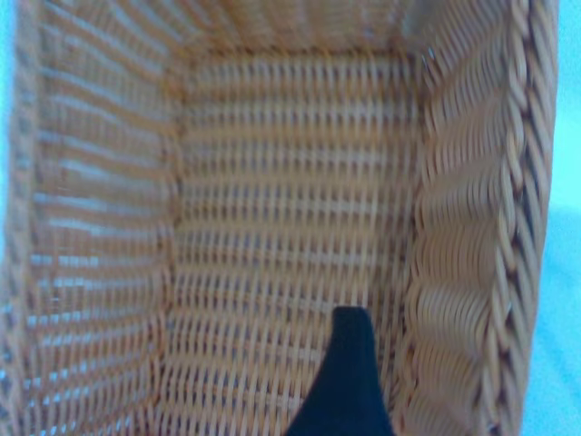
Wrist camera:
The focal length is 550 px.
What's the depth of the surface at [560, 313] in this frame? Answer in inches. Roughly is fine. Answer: About 11 in from the camera.
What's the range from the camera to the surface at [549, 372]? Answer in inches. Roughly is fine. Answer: The surface at [549, 372] sits about 11 in away.
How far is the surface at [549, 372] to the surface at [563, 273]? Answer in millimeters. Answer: They're about 49 mm apart.
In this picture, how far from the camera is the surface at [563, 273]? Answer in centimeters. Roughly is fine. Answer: It's about 27 cm away.
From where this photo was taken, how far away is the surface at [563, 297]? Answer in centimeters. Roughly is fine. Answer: That's 27 cm.
